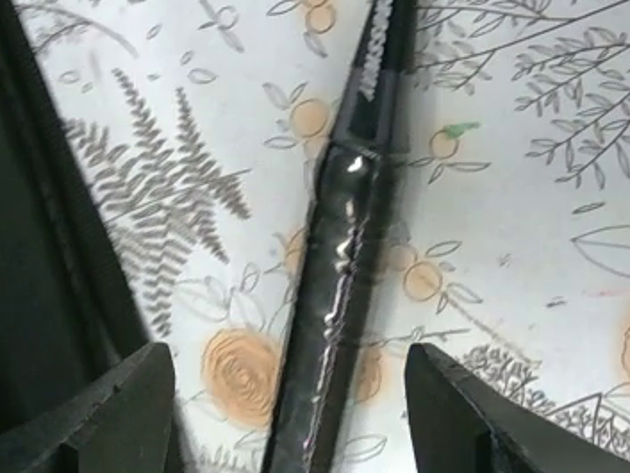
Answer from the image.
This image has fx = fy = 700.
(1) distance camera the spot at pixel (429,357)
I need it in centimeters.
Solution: I'd estimate 13.7 centimeters.
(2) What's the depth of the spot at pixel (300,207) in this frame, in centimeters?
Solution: 22.7 centimeters from the camera.
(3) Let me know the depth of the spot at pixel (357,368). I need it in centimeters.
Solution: Maybe 23.0 centimeters.
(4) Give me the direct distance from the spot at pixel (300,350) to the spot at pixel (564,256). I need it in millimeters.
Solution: 83 millimeters
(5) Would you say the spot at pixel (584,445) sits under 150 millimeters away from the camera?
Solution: Yes.
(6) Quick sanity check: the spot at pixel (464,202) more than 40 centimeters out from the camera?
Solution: No.
